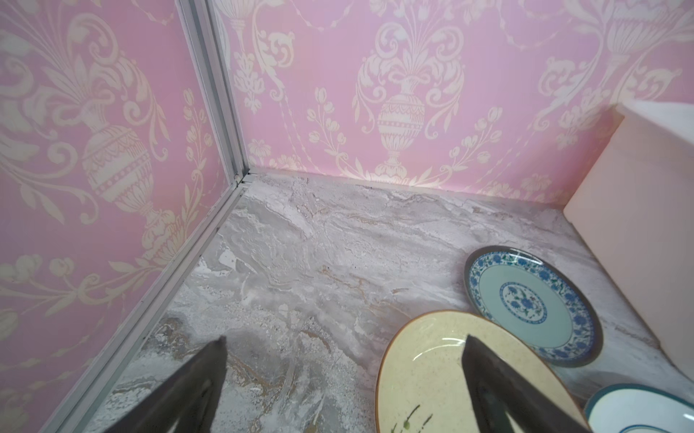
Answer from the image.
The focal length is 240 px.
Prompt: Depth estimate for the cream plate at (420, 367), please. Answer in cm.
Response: ~24.8 cm

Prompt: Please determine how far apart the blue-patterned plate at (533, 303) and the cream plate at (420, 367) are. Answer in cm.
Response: ~18.1 cm

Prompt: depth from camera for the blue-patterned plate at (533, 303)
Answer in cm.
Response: ~31.2 cm

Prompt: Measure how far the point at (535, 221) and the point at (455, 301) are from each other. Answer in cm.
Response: ~24.6 cm

